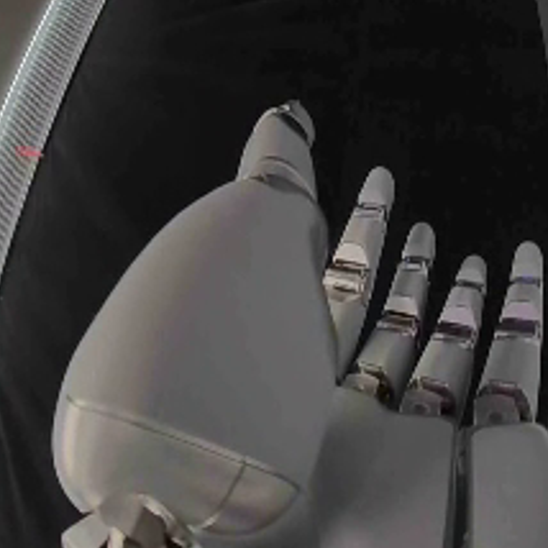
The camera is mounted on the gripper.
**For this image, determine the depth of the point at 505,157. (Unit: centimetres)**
49.0 centimetres

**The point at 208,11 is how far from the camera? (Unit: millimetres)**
900 millimetres

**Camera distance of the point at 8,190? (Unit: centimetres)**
111.7 centimetres

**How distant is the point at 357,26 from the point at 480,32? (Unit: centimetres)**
27.2 centimetres

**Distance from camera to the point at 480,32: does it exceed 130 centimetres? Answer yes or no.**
No

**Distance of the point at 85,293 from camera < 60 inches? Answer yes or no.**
Yes

